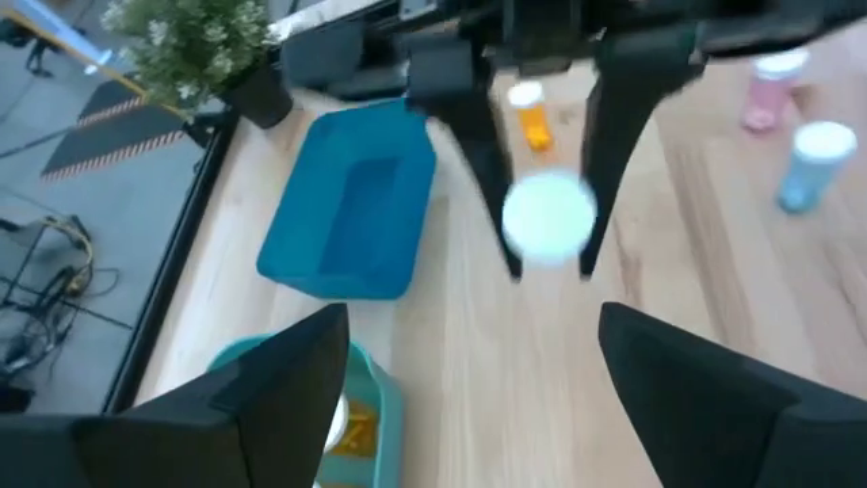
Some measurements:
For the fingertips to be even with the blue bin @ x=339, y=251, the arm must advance 31.6 cm.
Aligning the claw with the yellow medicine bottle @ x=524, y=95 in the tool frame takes 6.1 cm to the right and 5.0 cm up.
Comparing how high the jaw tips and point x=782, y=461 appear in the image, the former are higher.
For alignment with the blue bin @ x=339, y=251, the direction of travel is left.
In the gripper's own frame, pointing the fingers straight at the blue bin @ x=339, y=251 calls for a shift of 10.9 cm to the left and 9.8 cm down.
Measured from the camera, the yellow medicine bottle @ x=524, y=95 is 35.9 cm away.
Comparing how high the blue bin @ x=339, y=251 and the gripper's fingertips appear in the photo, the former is higher.
